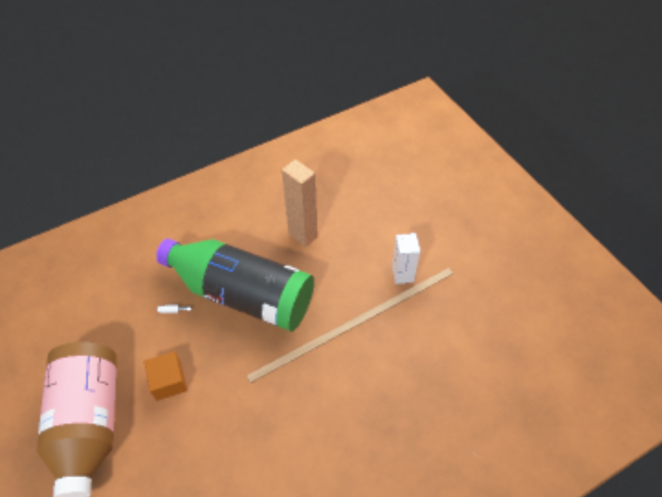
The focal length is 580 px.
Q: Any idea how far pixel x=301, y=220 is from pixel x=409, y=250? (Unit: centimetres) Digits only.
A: 13
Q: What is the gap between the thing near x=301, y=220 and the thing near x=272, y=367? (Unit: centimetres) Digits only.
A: 11
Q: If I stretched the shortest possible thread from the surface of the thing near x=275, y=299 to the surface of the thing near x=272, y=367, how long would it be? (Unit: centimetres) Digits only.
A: 2
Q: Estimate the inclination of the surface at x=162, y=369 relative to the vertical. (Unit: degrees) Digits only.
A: 90
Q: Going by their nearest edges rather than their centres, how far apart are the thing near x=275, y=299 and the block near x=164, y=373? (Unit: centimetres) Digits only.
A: 7
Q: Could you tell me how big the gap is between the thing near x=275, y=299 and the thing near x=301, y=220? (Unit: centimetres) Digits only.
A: 6
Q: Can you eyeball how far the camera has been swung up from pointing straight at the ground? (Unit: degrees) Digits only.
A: 36
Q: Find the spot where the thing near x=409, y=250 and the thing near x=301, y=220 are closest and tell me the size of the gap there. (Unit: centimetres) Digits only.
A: 10
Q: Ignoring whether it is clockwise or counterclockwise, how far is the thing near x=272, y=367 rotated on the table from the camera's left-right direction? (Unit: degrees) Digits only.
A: 31
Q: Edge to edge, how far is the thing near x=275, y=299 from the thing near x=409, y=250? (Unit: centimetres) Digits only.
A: 9
